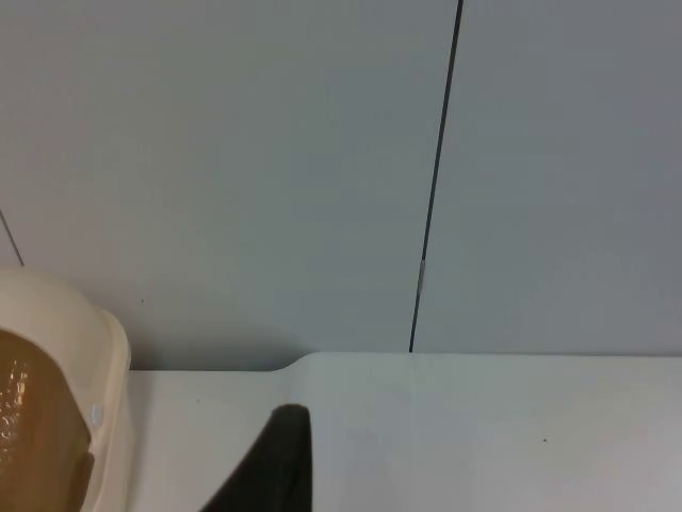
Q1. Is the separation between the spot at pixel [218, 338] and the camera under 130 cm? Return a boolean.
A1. True

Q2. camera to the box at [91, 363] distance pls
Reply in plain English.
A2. It's about 50.3 cm away.

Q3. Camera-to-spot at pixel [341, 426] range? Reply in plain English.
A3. Around 67.5 cm.

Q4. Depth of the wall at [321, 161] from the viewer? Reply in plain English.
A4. Somewhere near 54.7 cm.

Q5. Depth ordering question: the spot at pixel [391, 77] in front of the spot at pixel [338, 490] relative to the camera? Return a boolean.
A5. True

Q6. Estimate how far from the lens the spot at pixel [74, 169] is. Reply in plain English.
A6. Depth: 55.8 cm.

